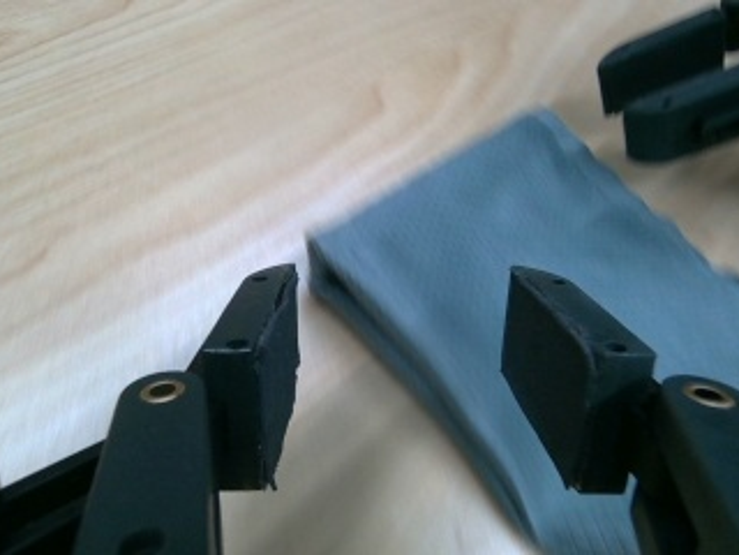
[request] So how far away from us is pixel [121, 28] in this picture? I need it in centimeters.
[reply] 19.0 cm
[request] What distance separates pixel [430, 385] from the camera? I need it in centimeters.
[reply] 13.5 cm
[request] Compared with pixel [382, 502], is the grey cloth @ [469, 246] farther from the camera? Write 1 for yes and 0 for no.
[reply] 1
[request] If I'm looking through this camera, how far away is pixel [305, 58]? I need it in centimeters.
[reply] 20.3 cm
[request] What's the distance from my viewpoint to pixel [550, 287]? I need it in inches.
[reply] 3.5 in
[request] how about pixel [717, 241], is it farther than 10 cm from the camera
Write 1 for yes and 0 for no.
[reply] 1
